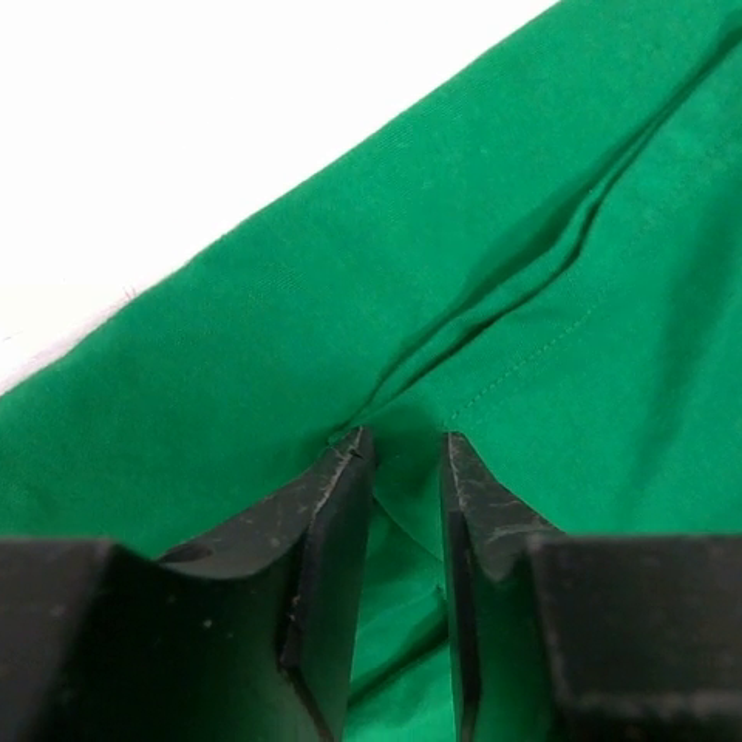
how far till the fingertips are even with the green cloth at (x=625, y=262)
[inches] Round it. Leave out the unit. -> 2
